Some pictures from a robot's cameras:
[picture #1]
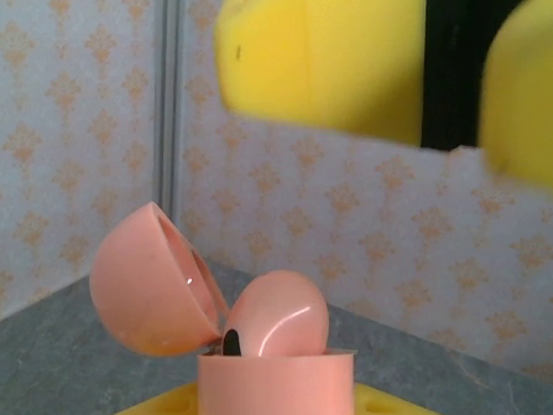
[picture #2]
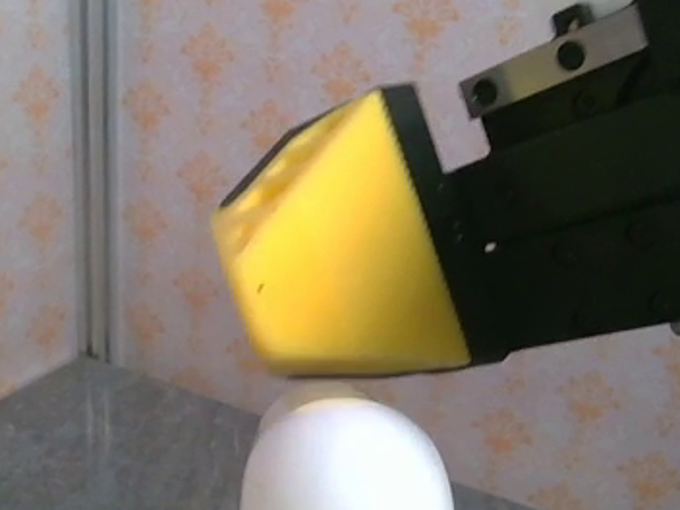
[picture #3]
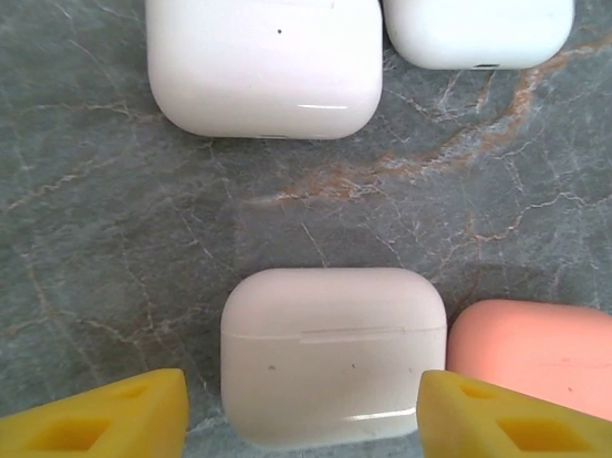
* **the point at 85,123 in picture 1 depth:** 28.7 inches.
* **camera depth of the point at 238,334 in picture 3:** 4.0 inches.
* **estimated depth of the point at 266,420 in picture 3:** 4.0 inches.
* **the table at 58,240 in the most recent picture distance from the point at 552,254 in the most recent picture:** 5.9 inches.
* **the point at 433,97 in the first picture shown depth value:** 4.7 inches.
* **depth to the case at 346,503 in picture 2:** 2.5 inches.
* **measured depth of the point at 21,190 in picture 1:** 25.9 inches.
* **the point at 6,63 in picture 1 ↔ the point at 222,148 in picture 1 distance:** 14.0 inches.
